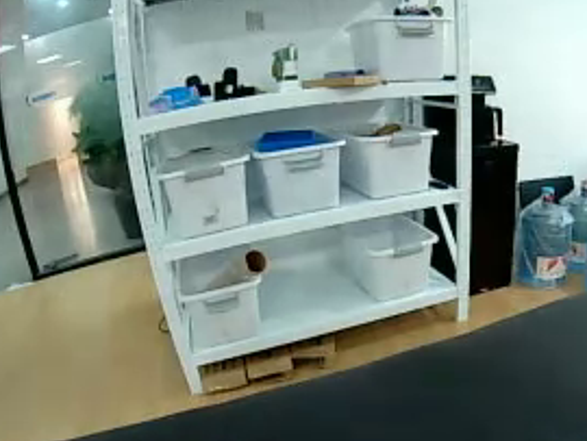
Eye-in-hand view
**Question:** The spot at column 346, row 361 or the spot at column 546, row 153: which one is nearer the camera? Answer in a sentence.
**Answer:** It looks like the spot at column 346, row 361 is nearer.

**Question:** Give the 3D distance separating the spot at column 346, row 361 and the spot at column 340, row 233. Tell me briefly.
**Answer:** ~0.6 m

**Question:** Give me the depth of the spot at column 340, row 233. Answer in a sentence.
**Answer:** It's 1.9 m away.

